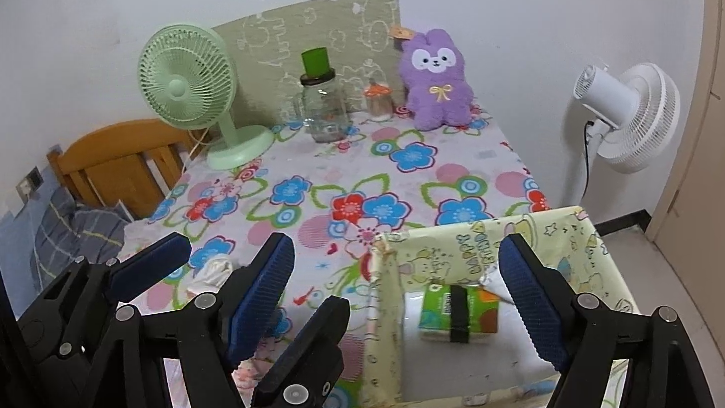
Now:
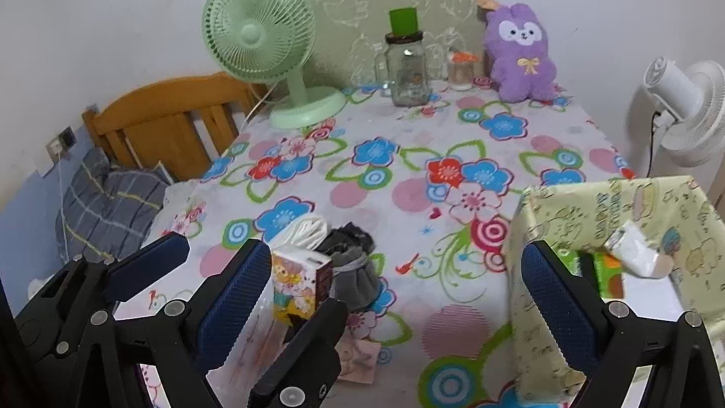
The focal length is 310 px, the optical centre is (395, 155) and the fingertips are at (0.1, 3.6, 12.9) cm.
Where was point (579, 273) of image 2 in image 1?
[447, 308]
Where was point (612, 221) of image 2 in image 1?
[485, 258]
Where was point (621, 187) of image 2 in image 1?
[485, 227]
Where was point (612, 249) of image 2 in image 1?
[484, 285]
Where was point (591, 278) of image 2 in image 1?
[461, 313]
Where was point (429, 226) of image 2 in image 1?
[325, 261]
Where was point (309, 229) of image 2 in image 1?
[218, 268]
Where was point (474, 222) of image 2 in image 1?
[366, 257]
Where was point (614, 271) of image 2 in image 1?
[488, 306]
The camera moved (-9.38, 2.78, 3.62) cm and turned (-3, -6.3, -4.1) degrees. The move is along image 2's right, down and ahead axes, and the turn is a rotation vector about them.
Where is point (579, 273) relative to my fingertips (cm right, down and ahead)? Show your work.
In image 1: (447, 308)
Lens distortion: too large to triangulate
Depth by eye ≈ 22.0 cm
Right of the camera ≈ 15.9 cm
Down from the camera ≈ 10.2 cm
Offset = (right, down, depth) - fingertips = (15.9, 10.2, 22.0) - (0.1, 3.6, 12.9) = (15.8, 6.6, 9.1) cm
Would the fingertips close on that exact spot? no
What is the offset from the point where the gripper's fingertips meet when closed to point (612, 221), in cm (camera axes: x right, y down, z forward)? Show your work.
In image 1: (485, 258)
Lens distortion: too large to triangulate
Depth by eye ≈ 23.0 cm
Right of the camera ≈ 20.1 cm
Down from the camera ≈ 6.1 cm
Offset = (right, down, depth) - fingertips = (20.1, 6.1, 23.0) - (0.1, 3.6, 12.9) = (20.0, 2.5, 10.1) cm
Would the fingertips close on that exact spot? no
